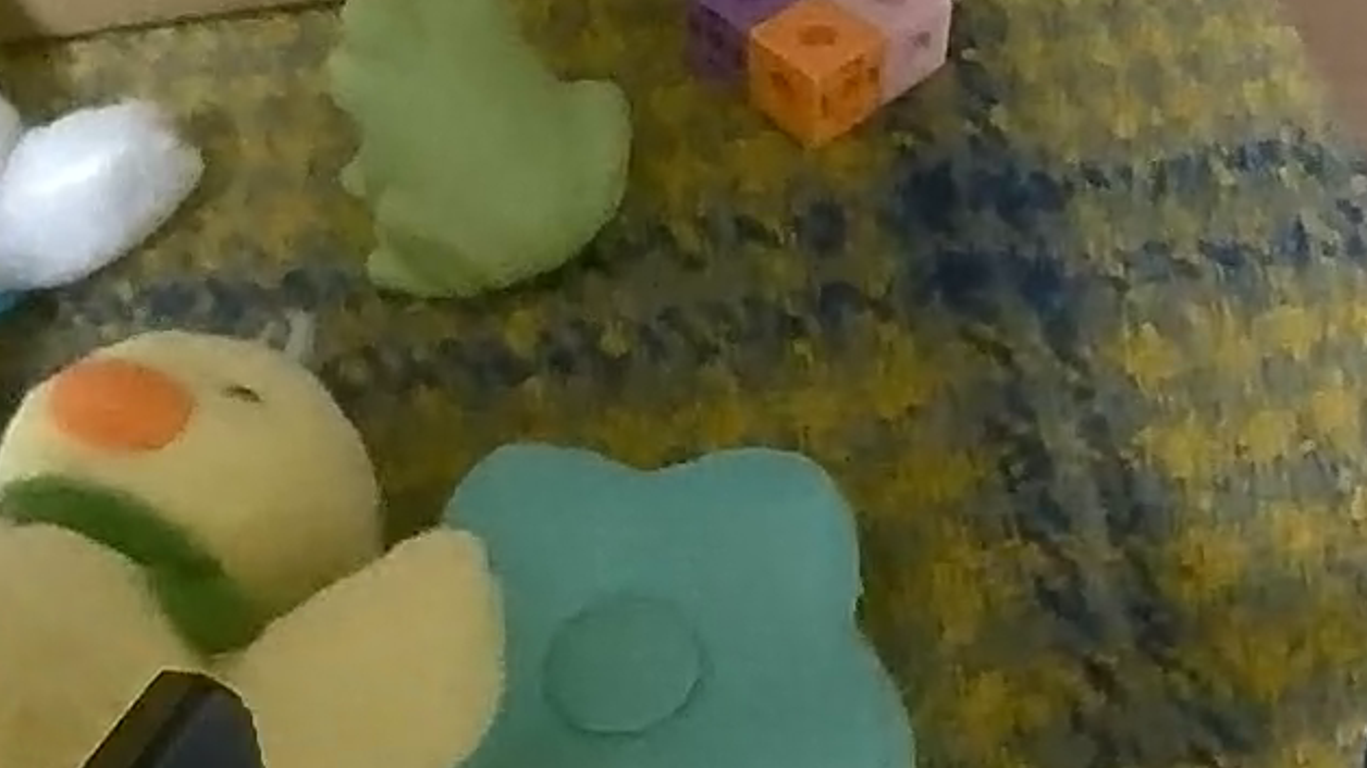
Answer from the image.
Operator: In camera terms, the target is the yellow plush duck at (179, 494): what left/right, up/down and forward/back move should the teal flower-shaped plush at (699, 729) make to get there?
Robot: 66 mm left, 30 mm up, 8 mm back
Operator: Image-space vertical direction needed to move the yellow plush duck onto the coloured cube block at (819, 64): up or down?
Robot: Up
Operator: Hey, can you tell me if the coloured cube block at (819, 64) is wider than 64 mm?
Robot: No
